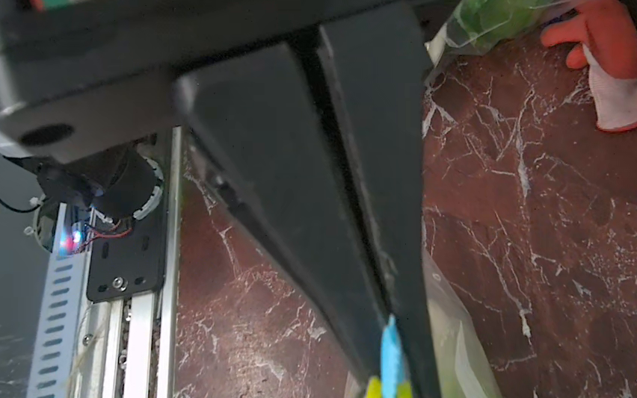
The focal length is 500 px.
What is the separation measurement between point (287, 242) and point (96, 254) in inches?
19.29

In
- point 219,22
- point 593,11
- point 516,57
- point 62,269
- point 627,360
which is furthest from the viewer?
point 62,269

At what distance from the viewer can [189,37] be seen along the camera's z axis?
0.084m

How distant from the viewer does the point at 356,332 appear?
9.7 cm

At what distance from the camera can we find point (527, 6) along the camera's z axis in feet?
1.482

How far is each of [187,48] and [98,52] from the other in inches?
0.51

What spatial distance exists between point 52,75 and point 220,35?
25mm

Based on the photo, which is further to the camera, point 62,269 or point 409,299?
point 62,269

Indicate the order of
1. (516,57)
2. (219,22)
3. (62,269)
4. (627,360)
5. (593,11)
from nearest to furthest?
1. (219,22)
2. (627,360)
3. (593,11)
4. (516,57)
5. (62,269)

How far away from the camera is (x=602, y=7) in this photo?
452mm

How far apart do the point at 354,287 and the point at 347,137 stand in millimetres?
26

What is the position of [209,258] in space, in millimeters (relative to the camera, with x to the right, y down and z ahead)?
(-101, 51, 512)

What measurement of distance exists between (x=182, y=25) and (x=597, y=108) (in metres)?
0.473

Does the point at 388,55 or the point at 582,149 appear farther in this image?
the point at 582,149

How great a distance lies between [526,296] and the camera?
0.422 meters

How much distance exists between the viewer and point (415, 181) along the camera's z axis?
0.095 m

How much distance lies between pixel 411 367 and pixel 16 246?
1.866ft

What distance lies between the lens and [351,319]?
3.78 inches

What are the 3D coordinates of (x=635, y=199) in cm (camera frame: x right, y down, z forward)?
(28.8, 0.1, 42.5)

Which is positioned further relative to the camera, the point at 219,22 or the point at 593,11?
the point at 593,11

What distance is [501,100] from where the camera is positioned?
0.495m

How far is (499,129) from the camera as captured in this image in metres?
0.485

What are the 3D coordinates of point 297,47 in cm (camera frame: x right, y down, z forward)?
(-0.3, -2.7, 9.3)
